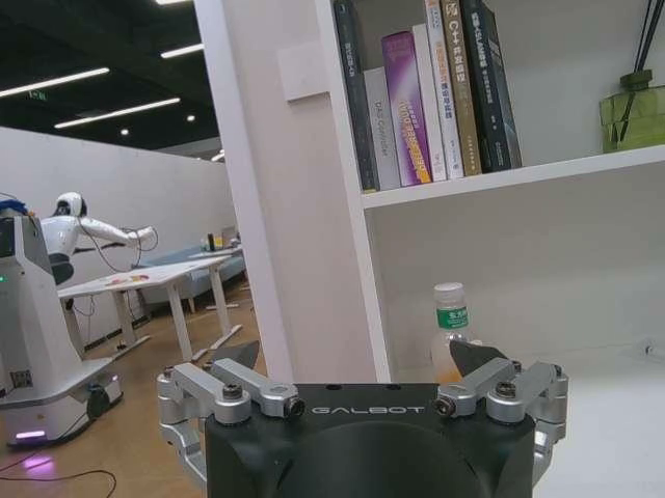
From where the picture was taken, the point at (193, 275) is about 199.0 in away.
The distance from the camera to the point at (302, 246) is 31.2 in.
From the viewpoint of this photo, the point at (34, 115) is 218.6 in away.
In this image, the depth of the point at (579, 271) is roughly 28.6 in.
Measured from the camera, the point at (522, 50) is 26.8 in away.
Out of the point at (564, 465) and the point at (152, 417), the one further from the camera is the point at (152, 417).
